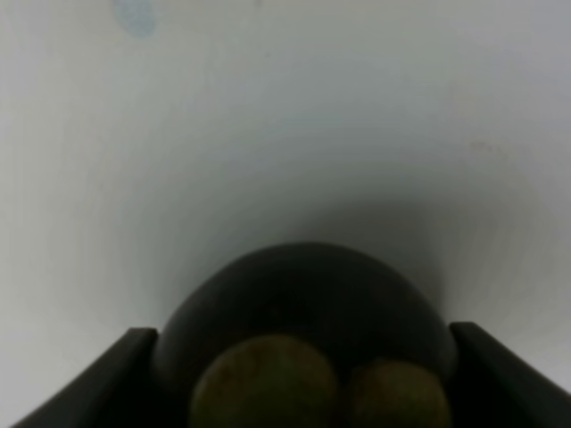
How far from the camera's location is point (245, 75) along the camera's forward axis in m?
0.123

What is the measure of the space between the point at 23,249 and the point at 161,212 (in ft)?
0.119

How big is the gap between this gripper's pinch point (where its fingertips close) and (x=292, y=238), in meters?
0.030

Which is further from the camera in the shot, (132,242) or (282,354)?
(132,242)

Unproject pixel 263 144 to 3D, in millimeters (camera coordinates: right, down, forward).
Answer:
(-6, -17, 129)

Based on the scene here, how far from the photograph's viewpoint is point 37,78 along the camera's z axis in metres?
0.122

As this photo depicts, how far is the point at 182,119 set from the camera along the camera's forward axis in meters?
0.127

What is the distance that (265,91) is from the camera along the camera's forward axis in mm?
125

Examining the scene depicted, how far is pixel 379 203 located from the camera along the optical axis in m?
0.136

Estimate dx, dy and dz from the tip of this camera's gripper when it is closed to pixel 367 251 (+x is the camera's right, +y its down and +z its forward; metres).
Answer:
(0.018, -0.021, 0.021)

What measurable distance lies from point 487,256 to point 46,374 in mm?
125

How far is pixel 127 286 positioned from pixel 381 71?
8.3 cm

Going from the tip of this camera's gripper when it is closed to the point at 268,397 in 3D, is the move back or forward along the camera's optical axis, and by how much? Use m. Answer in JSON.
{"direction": "back", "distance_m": 0.029}

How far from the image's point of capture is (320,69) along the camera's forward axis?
0.123m

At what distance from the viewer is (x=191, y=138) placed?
0.421 ft

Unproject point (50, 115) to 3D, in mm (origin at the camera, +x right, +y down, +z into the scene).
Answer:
(-54, -23, 125)

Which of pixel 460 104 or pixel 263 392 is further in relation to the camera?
pixel 460 104

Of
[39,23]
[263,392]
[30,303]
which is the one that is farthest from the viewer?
[30,303]

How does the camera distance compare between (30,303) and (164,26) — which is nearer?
(164,26)

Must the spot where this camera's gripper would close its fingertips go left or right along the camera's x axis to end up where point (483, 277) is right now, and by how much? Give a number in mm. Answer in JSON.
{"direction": "right", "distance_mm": 49}

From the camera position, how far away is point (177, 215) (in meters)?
0.135

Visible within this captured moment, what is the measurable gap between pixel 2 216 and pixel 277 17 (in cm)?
8.2

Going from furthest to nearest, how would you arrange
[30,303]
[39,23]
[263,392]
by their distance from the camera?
[30,303]
[39,23]
[263,392]

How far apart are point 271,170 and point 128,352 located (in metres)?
0.054

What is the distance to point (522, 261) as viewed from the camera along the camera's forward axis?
14.4 centimetres

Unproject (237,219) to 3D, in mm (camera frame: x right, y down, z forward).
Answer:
(-13, 1, 136)

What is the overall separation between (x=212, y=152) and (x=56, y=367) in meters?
0.076
